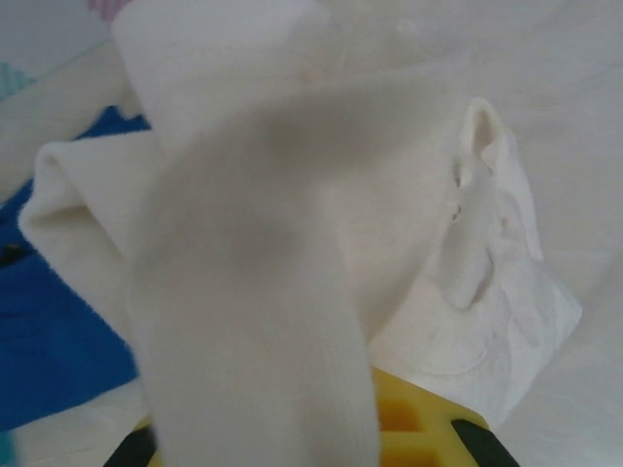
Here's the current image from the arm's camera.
range to the spot at 60,397: 27 centimetres.
range to the spot at 505,58: 26 centimetres.
range to the spot at 32,434: 30 centimetres.
